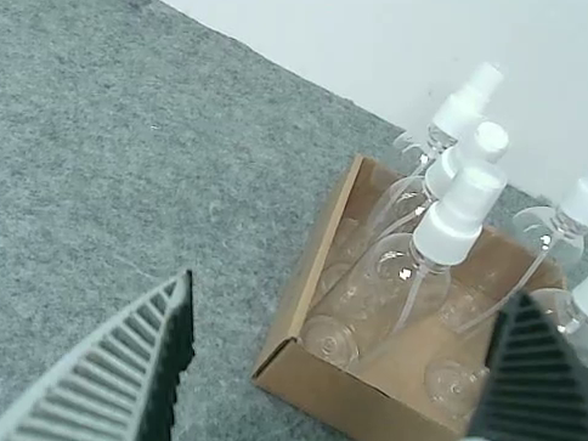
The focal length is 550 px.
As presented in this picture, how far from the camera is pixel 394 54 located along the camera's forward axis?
52.8 centimetres

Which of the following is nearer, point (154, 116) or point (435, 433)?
point (435, 433)

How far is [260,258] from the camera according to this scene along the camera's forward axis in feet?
1.187

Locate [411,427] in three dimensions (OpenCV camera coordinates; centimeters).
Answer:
(5.8, 10.3, 27.8)

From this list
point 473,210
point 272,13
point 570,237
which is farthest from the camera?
point 272,13

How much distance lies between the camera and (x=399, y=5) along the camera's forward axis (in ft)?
1.628

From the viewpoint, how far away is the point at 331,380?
0.274m

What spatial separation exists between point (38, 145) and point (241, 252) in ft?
0.492

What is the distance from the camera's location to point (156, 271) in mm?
320

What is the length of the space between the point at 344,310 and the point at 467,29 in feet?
0.985

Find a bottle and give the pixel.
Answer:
[414, 272]

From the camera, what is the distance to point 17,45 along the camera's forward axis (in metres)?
0.397

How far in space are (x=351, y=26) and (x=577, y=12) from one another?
0.185m

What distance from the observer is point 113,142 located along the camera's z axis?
0.377 m

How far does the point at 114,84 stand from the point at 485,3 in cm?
31.5

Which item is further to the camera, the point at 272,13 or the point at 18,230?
the point at 272,13

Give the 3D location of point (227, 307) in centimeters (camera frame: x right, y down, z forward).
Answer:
(-4.0, 5.3, 32.7)

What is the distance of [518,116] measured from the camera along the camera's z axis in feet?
1.750

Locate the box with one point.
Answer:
(320, 258)
